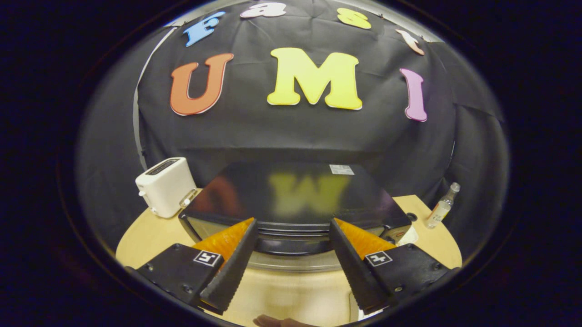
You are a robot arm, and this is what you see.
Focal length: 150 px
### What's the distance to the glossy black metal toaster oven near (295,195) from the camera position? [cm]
Depth: 21.0 cm.

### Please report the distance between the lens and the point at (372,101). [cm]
That's 46.2 cm.

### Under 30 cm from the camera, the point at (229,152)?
no

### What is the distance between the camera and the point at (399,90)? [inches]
It's about 16.6 in away.

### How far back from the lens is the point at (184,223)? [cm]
Close to 14.2 cm.

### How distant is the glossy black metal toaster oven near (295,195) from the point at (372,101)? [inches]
Straight line: 20.3 in.

